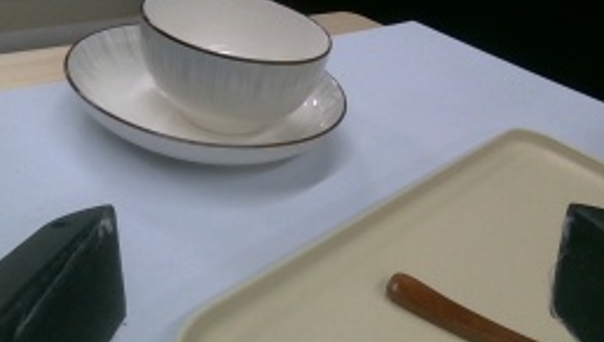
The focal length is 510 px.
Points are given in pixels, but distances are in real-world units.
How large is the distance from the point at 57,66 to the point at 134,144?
0.16 meters

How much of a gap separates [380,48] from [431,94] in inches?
4.27

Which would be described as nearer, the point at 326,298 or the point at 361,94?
the point at 326,298

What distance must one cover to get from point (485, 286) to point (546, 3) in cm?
112.3

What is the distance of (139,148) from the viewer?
30.1 centimetres

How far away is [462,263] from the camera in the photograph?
0.901 ft

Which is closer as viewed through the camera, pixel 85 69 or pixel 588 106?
pixel 85 69

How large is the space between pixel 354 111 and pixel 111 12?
1484 millimetres

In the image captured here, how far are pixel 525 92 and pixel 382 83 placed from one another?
0.18 metres

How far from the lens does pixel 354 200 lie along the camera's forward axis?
0.31 meters

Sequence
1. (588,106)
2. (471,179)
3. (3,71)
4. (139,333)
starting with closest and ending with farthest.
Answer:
(139,333) < (471,179) < (3,71) < (588,106)

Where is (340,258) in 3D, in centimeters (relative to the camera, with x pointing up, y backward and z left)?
(-4.4, -25.2, -1.9)

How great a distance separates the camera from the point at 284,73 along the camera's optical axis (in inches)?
10.85

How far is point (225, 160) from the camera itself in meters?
0.28

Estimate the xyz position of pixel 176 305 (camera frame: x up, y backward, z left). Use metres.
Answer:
(-0.057, -0.211, 0.053)

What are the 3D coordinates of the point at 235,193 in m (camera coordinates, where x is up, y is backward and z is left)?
(-0.013, -0.287, 0.038)

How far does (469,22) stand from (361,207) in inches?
45.31

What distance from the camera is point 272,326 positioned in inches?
8.16

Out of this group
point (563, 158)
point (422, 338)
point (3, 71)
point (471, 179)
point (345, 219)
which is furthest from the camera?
point (563, 158)

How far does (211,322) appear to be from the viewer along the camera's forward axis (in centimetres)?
19.5

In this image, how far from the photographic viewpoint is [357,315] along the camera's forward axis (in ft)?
0.73

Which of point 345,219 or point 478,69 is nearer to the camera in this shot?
point 345,219

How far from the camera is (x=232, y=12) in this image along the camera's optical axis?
13.82 inches
